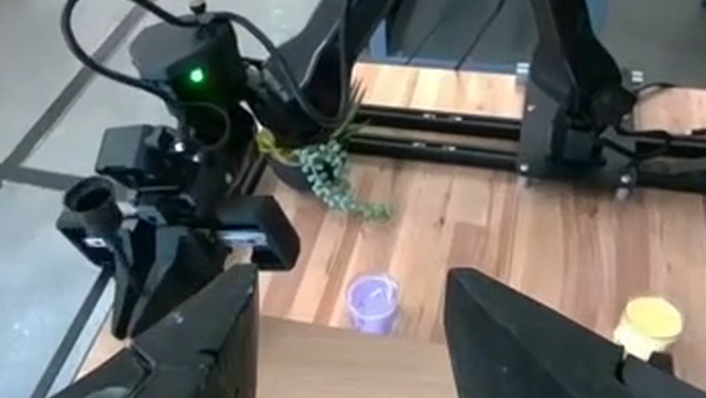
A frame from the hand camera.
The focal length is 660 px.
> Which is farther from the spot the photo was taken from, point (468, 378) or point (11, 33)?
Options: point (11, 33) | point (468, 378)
point (11, 33)
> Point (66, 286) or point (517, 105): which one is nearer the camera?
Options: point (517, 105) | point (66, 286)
point (517, 105)
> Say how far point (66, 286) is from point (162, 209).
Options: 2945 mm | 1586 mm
1586 mm
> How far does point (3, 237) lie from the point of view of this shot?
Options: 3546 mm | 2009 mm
2009 mm
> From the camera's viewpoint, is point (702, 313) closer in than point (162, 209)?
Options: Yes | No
No
